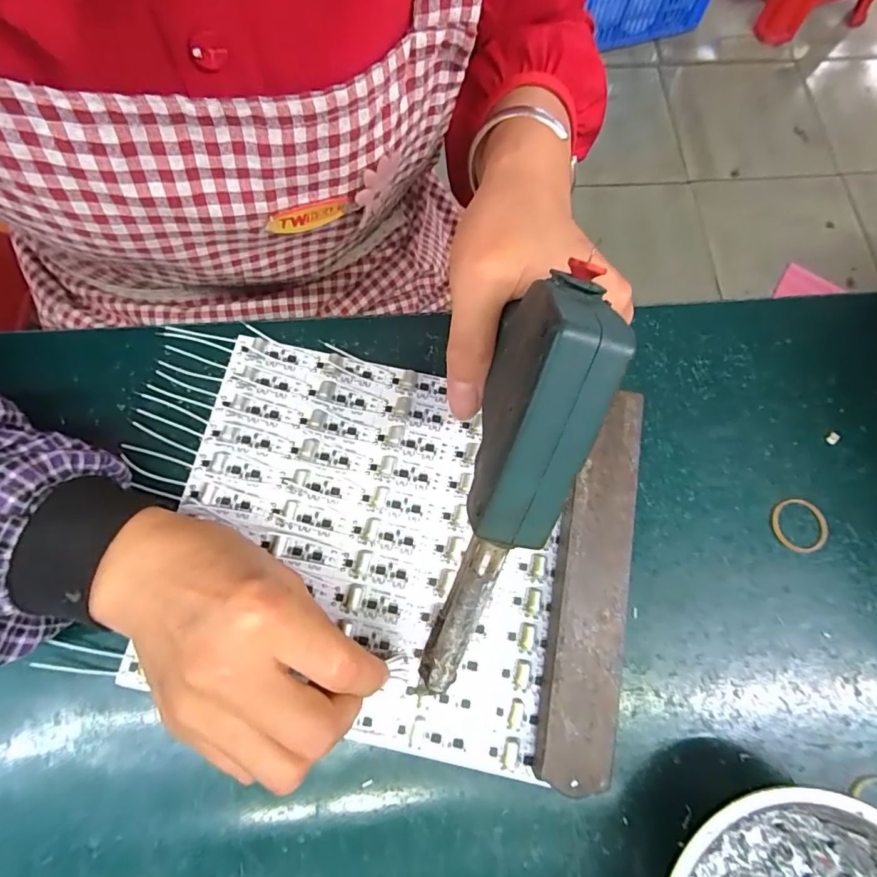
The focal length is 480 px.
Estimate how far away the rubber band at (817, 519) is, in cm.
26.9
